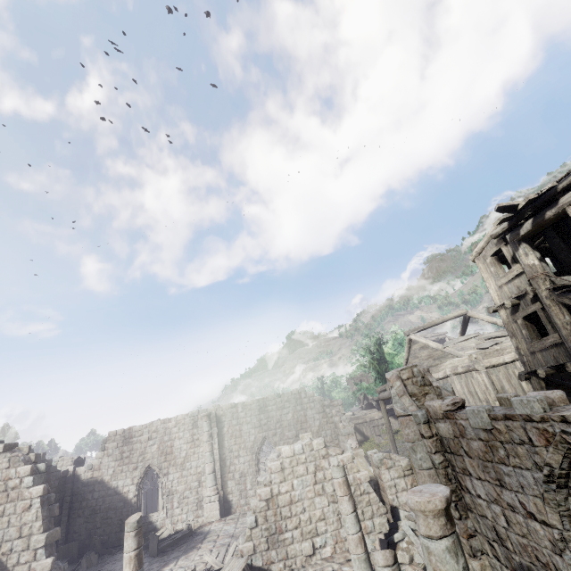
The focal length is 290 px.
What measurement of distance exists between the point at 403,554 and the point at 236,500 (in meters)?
13.5

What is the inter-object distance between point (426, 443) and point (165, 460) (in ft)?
63.9

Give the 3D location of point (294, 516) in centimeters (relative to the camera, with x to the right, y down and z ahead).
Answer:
(38, 937, 1160)

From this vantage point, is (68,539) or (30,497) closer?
(30,497)

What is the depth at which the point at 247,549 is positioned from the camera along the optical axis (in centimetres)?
1106

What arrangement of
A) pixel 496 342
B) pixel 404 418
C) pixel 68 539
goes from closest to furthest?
pixel 404 418
pixel 496 342
pixel 68 539

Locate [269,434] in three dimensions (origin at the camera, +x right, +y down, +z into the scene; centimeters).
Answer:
(-116, 1115, 2130)

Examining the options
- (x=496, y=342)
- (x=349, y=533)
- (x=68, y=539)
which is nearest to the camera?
(x=349, y=533)

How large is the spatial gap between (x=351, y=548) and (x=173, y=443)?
16.0 meters

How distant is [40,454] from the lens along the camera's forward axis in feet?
58.9

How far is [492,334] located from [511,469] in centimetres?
1462

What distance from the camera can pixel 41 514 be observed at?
1135 centimetres

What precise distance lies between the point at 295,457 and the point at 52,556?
1011cm

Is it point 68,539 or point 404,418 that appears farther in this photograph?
point 68,539

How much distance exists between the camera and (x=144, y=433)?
21016mm

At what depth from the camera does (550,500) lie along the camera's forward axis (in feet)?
15.5

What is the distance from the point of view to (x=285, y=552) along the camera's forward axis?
437 inches

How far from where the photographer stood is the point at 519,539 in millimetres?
5520

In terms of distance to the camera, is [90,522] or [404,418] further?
[90,522]

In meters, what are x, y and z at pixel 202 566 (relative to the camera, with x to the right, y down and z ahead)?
(-3.67, 12.51, 12.69)

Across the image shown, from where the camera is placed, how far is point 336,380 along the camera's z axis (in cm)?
5166

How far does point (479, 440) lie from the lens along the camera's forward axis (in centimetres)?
616

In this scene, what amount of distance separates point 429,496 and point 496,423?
296 centimetres
